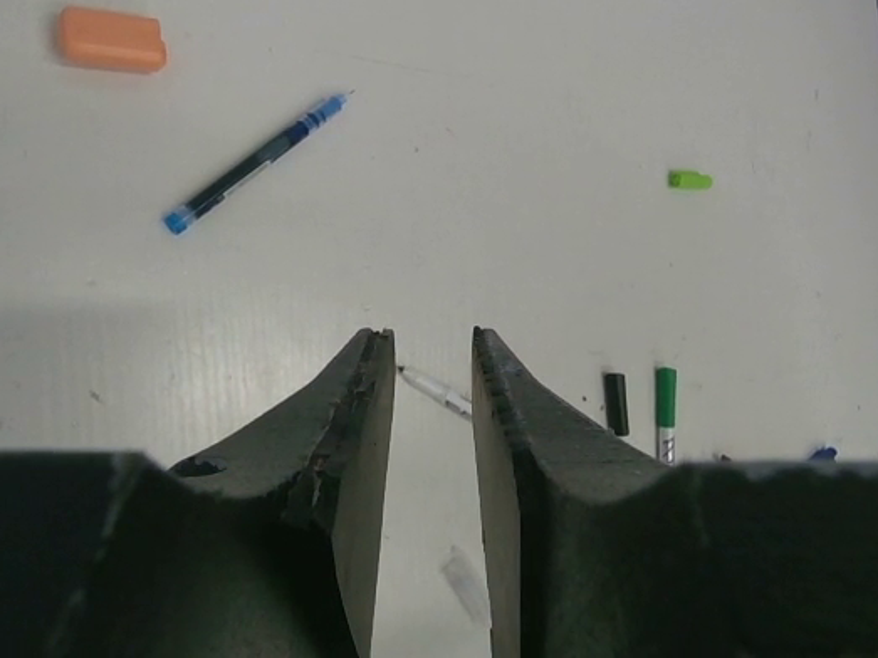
Operator: Which one is deeper in the image, the orange cap or the white pen at (432, 388)?
Robot: white pen
Operator: the orange cap, width
Give it in mm. Number only.
Robot: 24
Operator: Let me know the depth of the dark blue pen at (282, 145). Give it in mm. Number only.
Robot: 328
